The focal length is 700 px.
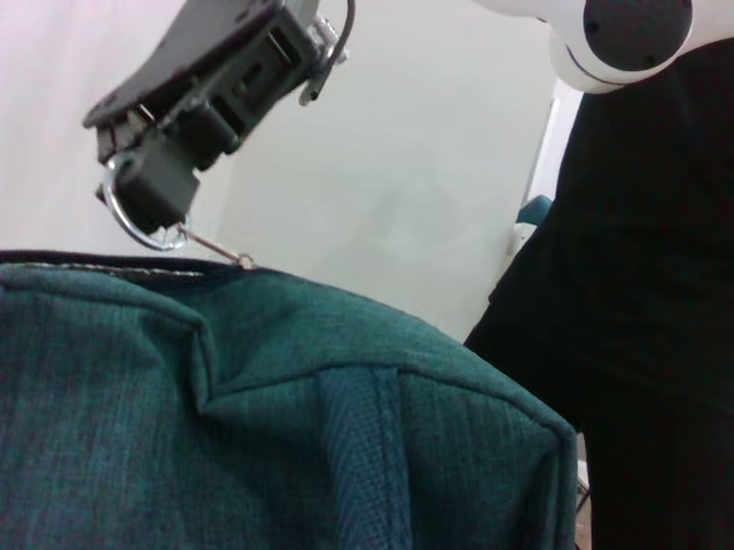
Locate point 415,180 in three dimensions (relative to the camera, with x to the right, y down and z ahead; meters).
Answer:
(0.119, -0.211, 1.498)

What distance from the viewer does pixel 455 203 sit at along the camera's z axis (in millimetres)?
1510

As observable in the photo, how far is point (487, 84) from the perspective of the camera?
1.485 m

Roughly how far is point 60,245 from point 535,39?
107.7 centimetres

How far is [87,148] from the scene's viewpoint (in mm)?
837

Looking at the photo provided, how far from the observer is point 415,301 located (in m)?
1.527

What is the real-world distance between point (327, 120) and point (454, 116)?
0.270 meters

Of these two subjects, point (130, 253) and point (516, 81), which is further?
point (516, 81)

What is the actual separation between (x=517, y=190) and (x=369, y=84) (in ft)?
1.282

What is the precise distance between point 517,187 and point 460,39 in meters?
0.333

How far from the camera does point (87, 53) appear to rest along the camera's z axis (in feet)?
2.530

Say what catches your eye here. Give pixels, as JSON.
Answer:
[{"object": "ring", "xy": [135, 232]}]

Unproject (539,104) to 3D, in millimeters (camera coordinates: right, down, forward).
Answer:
(384, -372, 1504)

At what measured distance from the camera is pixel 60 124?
0.764m

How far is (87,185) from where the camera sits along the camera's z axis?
0.866 metres

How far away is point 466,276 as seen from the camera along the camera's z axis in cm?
152.8

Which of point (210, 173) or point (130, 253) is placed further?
point (210, 173)
